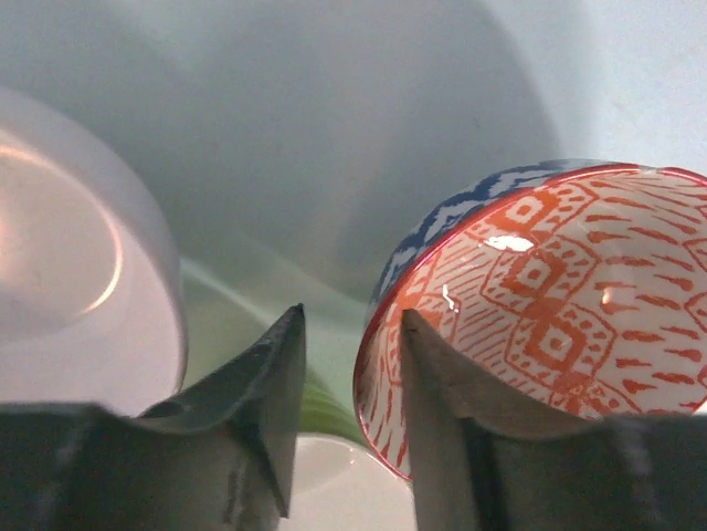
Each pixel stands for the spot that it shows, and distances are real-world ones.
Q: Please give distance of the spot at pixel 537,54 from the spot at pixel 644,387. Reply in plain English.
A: Taking depth into account, the spot at pixel 537,54 and the spot at pixel 644,387 are 11.3 centimetres apart.
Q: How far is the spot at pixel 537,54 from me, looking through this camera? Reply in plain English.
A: From the lens, the spot at pixel 537,54 is about 14.6 centimetres away.
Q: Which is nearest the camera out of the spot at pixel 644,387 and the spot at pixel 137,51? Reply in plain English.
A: Between the spot at pixel 644,387 and the spot at pixel 137,51, the lens is nearest to the spot at pixel 137,51.
